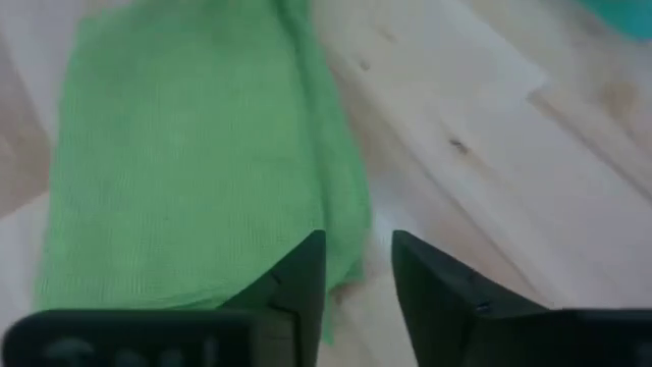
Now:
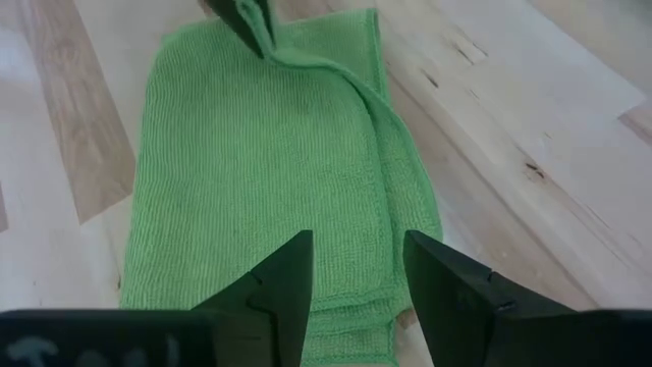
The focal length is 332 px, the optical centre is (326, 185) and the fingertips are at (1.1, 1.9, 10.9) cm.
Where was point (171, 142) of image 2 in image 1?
[94, 132]
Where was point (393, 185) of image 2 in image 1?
[326, 166]
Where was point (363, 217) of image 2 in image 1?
[297, 200]
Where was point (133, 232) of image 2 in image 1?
[52, 228]
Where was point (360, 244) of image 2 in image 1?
[294, 225]
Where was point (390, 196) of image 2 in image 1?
[323, 177]
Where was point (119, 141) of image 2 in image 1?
[35, 134]
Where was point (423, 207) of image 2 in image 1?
[354, 185]
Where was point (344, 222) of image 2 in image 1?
[278, 205]
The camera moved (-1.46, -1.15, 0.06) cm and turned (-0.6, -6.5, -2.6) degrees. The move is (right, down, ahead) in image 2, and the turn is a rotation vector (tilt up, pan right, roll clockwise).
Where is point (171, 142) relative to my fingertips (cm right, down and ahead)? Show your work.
Match in image 1: (94, 132)
Lens distortion: small
Without the rotation = (94, 132) rotated by (0.6, 6.5, 2.6) degrees = (148, 123)
Parallax in x = 148 - 171 = -23 px
Pixels from centre = 148 - 326 = -178 px
Depth = (focal length × move right - pixels from centre × move ahead) / parallax = (332 × (-1.46) - (-178) × 0.06) / (-23) = (-484.72 - (-10.68)) / (-23) = -474.04 / (-23) = 20.6 cm
Right of the camera = (x - centre x) × depth / focal length = (171 - 326) × 20.6 / 332 = -9.6 cm
Down from the camera = (y - centre y) × depth / focal length = (142 - 185) × 20.6 / 332 = -2.7 cm
Offset = (right, down, depth) - fingertips = (-9.6, -2.7, 20.6) - (1.1, 1.9, 10.9) = (-10.7, -4.6, 9.7) cm
If I closed now, would that point be between the fingertips? no
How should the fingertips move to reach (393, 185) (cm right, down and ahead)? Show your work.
Match in image 1: (326, 166)
Lens distortion: small
Without the rotation = (326, 166) rotated by (0.6, 6.5, 2.6) degrees = (365, 163)
Parallax in x = 365 - 393 = -28 px
Pixels from centre = 365 - 326 = 39 px
Depth = (focal length × move right - pixels from centre × move ahead) / parallax = (332 × (-1.46) - 39 × 0.06) / (-28) = (-484.72 - 2.34) / (-28) = -487.06 / (-28) = 17.4 cm
Right of the camera = (x - centre x) × depth / focal length = (393 - 326) × 17.4 / 332 = 3.5 cm
Down from the camera = (y - centre y) × depth / focal length = (185 - 185) × 17.4 / 332 = 0.0 cm
Offset = (right, down, depth) - fingertips = (3.5, 0.0, 17.4) - (1.1, 1.9, 10.9) = (2.4, -1.9, 6.5) cm
If I closed now, would that point be between the fingertips? no
